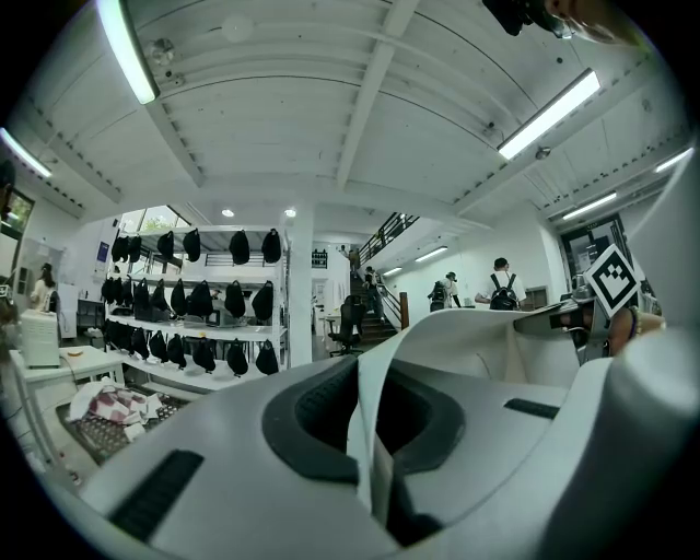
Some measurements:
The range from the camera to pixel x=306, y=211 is 183.3 centimetres.
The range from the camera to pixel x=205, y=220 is 415.3 centimetres.
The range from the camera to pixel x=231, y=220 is 459.0 centimetres.
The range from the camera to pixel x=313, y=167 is 176.8 centimetres.
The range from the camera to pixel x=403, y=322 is 392.5 centimetres.
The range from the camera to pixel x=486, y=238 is 297.4 centimetres.
